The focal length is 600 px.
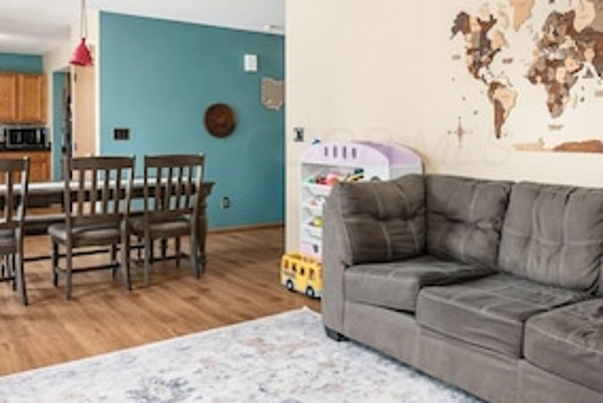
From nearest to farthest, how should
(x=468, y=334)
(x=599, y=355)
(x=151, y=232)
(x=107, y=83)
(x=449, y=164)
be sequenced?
(x=599, y=355) < (x=468, y=334) < (x=449, y=164) < (x=151, y=232) < (x=107, y=83)

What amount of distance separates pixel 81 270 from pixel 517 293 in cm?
325

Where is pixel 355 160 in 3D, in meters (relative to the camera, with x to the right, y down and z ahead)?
(0.38, -0.29, 4.03)

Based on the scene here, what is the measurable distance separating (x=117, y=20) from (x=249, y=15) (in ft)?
4.28

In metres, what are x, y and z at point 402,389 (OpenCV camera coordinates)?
(0.47, 0.84, 2.76)

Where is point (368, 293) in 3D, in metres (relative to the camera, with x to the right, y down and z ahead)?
(0.35, 0.46, 3.07)

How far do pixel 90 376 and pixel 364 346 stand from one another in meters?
1.34

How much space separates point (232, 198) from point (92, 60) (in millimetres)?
2069

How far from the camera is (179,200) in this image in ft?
16.1

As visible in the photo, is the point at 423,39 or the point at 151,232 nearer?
the point at 423,39

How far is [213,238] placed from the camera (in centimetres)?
668

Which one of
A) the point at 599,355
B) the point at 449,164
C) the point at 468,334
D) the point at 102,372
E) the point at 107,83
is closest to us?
the point at 599,355

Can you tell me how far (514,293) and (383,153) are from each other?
1.51 metres

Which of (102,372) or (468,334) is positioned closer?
(468,334)

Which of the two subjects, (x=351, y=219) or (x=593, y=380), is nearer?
(x=593, y=380)

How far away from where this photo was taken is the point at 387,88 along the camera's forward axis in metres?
4.20

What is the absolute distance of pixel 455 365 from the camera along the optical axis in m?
2.61

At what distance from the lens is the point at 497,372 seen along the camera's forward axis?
2416 millimetres

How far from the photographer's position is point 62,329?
3792 millimetres

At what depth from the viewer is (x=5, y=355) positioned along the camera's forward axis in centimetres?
341

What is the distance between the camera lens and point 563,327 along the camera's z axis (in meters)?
2.17

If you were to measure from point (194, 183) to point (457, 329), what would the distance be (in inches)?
111

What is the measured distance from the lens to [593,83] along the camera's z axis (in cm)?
284
